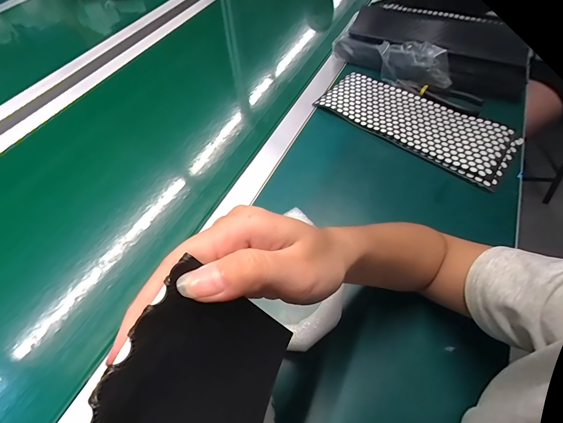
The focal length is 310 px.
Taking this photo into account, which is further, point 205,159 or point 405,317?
point 205,159

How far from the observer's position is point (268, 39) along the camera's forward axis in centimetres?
120.4

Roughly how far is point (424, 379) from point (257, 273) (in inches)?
11.67

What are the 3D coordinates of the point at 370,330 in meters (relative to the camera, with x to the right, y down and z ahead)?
(0.100, 0.133, 0.344)

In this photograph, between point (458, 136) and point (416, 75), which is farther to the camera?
point (416, 75)

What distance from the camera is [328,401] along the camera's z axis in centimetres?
31.5

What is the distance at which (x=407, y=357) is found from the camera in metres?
0.334

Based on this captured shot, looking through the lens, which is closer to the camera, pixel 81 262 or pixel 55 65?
pixel 81 262

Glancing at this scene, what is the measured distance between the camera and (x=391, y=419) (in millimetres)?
307

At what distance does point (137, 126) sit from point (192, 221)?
1.077 metres

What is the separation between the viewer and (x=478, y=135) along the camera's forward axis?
1.684 feet

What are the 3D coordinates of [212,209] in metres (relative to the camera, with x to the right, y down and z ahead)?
(-0.102, -0.003, 0.451)

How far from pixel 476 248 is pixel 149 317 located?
0.322m

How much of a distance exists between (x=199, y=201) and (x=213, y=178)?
0.044m

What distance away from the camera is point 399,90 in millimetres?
583

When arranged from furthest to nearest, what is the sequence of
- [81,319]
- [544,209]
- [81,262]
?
[544,209], [81,262], [81,319]

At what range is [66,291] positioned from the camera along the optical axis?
0.382m

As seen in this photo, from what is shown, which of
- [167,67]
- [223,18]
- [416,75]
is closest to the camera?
[416,75]

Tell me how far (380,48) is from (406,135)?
0.199 m

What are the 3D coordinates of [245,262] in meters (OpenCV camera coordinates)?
(-0.015, 0.021, 0.124)

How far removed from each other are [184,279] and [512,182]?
0.523m

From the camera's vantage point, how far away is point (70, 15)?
100.5cm

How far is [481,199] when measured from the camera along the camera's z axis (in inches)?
18.44
